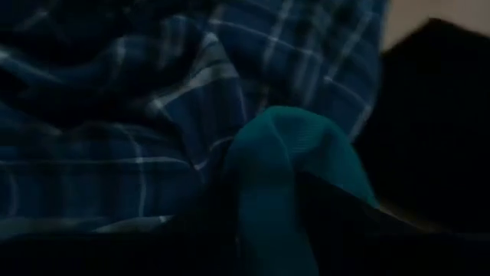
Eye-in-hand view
The end effector points straight at the blue plaid shirt near (138, 79) after shifting 6.1 cm left and 4.3 cm up.
The fingertips would draw level with the blue plaid shirt near (138, 79) after a forward move of 2.3 cm.
